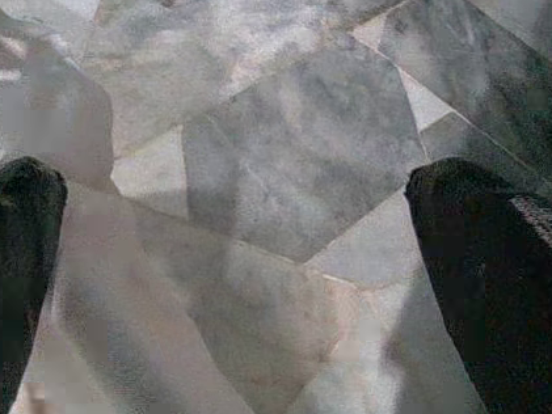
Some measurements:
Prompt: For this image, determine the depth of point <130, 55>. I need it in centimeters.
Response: 87.2

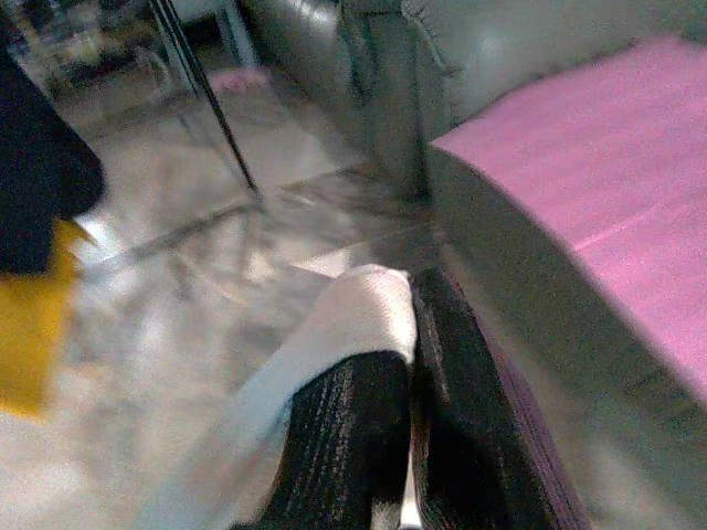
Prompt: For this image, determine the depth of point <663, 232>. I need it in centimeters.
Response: 42.6

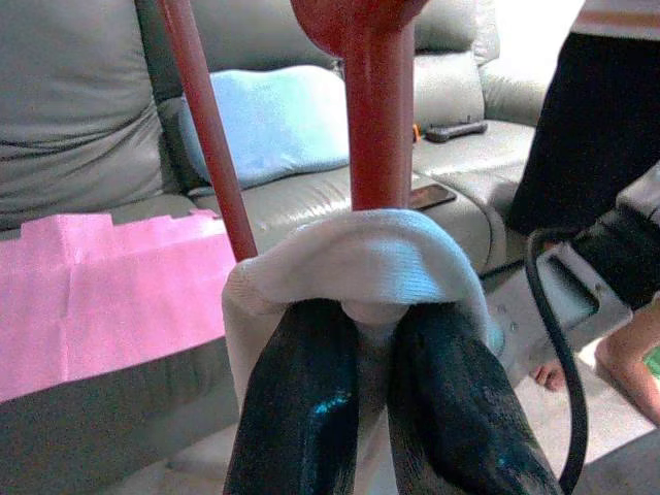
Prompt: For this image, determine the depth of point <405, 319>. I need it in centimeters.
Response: 7.1

